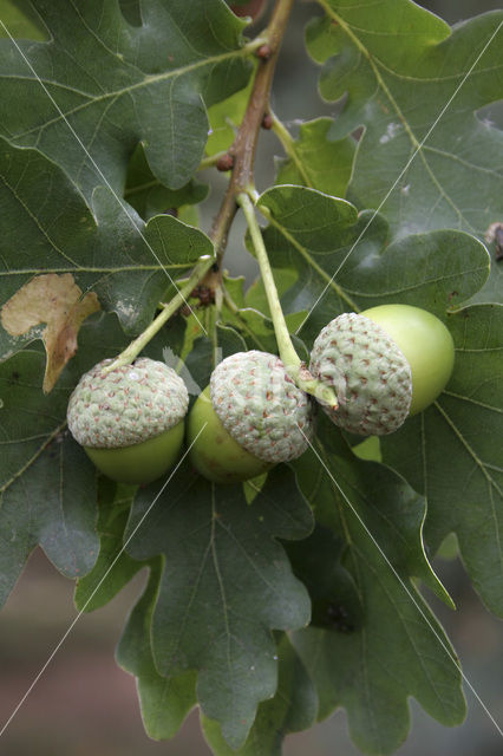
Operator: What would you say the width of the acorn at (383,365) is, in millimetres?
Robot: about 20 millimetres
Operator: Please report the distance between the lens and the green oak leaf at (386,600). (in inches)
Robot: about 10.0 inches
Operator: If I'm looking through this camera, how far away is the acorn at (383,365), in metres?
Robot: about 0.211 metres
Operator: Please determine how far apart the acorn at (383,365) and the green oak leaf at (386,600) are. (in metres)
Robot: about 0.064 metres
